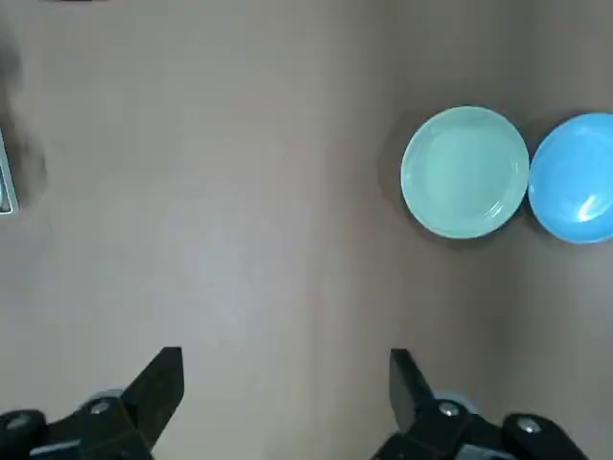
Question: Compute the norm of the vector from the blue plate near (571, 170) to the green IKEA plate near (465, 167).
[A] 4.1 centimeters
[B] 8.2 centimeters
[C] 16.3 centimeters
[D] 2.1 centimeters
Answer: C

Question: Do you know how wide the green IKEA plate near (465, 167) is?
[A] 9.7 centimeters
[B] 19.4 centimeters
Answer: B

